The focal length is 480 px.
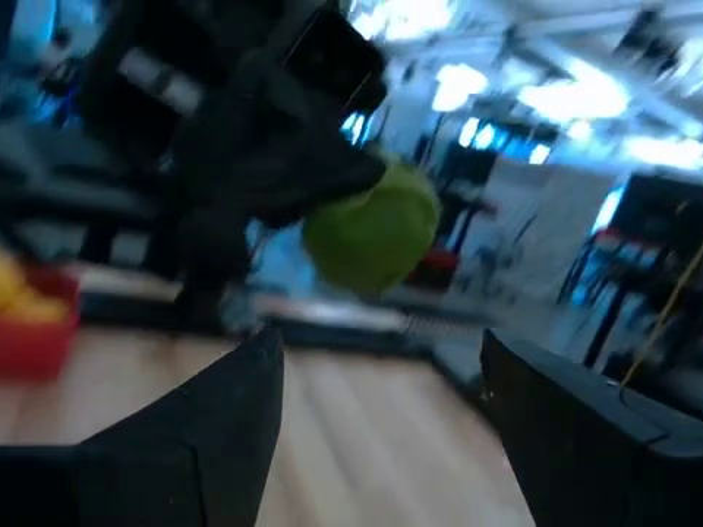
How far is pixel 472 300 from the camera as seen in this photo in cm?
460.7

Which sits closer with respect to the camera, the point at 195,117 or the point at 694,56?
the point at 195,117

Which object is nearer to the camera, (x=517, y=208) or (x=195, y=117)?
(x=195, y=117)

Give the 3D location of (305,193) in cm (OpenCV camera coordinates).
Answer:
(-1.7, -2.6, 17.9)

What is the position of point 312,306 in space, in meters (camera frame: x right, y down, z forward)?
(-0.064, 0.071, 0.795)

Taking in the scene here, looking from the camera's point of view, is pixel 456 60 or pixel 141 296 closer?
pixel 141 296

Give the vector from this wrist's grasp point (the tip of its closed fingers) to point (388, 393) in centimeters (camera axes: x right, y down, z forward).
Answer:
(3.9, 14.9, 51.3)

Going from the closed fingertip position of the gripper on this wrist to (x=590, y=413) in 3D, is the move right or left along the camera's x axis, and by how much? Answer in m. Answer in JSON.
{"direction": "right", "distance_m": 0.025}

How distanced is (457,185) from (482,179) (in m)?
0.247

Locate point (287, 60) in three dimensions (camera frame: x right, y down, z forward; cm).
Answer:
(-3.1, -10.0, 23.5)

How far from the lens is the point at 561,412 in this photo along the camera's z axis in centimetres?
7.5

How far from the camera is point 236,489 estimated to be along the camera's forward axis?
7.4 centimetres

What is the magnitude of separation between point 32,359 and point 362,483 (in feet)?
1.037

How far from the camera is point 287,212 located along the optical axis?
0.185 meters

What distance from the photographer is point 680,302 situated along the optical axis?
9.172 ft

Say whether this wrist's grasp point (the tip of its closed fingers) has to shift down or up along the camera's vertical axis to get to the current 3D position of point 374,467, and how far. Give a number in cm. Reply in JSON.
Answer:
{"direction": "down", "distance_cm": 18.2}

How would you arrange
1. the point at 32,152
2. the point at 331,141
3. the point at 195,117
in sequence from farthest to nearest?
the point at 32,152
the point at 195,117
the point at 331,141

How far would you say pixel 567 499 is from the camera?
0.074 meters

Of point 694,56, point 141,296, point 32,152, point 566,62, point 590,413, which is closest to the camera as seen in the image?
point 590,413

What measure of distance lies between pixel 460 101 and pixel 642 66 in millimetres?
1746

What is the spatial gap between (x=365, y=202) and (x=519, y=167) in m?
5.463

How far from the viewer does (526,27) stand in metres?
4.917

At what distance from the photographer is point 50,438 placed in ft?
1.209

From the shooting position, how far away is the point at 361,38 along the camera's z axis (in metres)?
0.243

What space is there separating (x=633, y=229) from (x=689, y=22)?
2.453 metres

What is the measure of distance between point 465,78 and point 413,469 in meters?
5.438

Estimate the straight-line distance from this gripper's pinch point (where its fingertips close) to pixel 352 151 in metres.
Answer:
0.080
